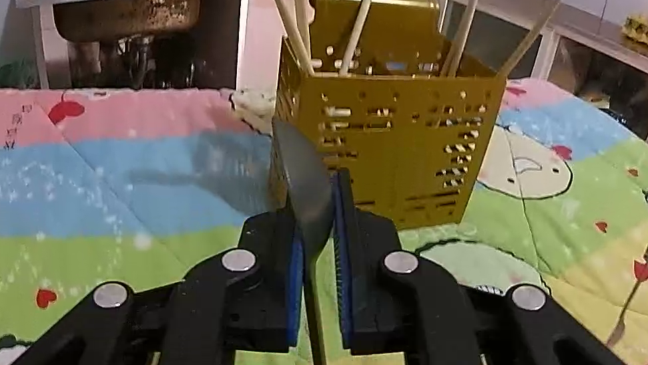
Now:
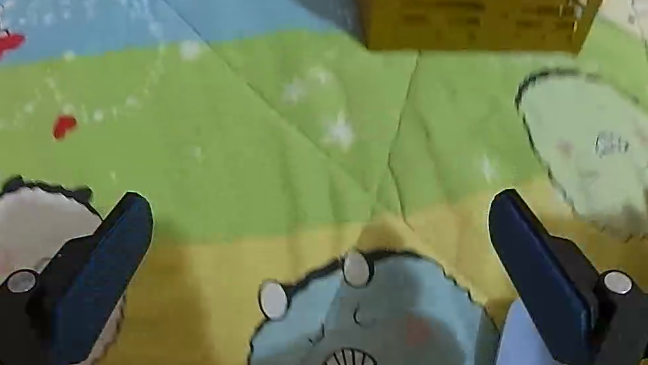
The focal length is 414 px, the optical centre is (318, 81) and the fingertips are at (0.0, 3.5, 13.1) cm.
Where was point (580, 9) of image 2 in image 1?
[458, 189]
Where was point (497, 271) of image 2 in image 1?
out of view
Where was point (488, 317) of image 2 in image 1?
out of view
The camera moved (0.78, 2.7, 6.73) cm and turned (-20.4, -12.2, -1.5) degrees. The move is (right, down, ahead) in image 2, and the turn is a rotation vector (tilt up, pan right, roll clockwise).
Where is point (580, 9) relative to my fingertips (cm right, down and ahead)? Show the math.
Same point in image 1: (458, 189)
Lens distortion: too large to triangulate
Estimated depth ≈ 21.6 cm
Right of the camera ≈ 16.3 cm
Down from the camera ≈ -4.5 cm
Offset = (right, down, depth) − fingertips = (16.3, -4.5, 21.6) − (0.0, 3.5, 13.1) = (16.3, -8.0, 8.5) cm
If I closed now, would that point be between the fingertips? no
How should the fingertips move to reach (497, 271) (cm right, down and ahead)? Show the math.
Same point in image 1: out of view, so can't triangulate
Estimated depth ≈ 14.1 cm
Right of the camera ≈ 7.1 cm
Down from the camera ≈ 7.6 cm
Offset = (right, down, depth) − fingertips = (7.1, 7.6, 14.1) − (0.0, 3.5, 13.1) = (7.1, 4.1, 1.0) cm
If I closed now, would that point be between the fingertips? no
